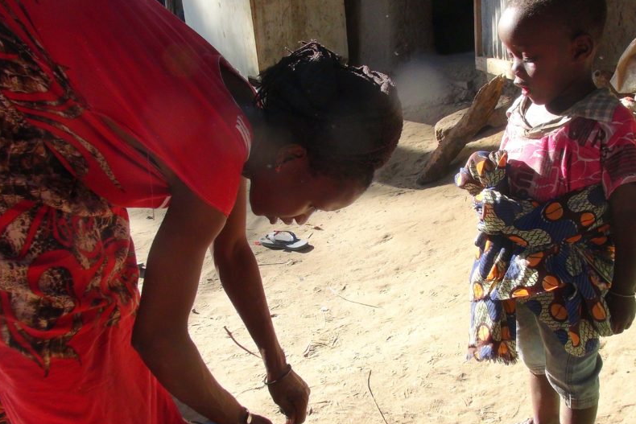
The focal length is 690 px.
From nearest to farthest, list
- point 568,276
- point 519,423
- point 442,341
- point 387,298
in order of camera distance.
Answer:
point 568,276, point 519,423, point 442,341, point 387,298

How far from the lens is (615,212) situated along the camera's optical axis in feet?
5.83

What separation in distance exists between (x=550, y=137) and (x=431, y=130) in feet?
11.7

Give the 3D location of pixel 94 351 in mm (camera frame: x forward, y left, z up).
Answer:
(1531, 504, -314)

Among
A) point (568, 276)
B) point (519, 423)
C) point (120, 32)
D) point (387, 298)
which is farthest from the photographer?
point (387, 298)

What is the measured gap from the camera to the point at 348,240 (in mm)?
4253

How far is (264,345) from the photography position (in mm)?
1912

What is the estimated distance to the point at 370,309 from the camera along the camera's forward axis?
3.38 metres

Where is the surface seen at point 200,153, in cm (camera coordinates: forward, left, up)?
(123, 21, 11)

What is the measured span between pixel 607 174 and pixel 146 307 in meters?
1.19

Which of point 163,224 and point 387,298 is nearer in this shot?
point 163,224

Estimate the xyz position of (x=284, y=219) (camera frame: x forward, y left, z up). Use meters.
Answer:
(1.55, 0.08, -0.02)

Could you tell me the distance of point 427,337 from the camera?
2978mm

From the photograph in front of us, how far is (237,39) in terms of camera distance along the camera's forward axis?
6559 millimetres

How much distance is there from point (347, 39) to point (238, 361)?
4.26 meters

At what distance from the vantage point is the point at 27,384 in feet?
4.78

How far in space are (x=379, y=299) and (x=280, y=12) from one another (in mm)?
3572

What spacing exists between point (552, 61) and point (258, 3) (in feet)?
14.9

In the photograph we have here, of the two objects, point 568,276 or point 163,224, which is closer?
point 163,224

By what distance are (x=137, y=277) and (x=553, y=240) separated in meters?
1.08

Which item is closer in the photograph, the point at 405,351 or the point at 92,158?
the point at 92,158

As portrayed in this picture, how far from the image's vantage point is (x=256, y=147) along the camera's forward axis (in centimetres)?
143

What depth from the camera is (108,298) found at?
152 cm
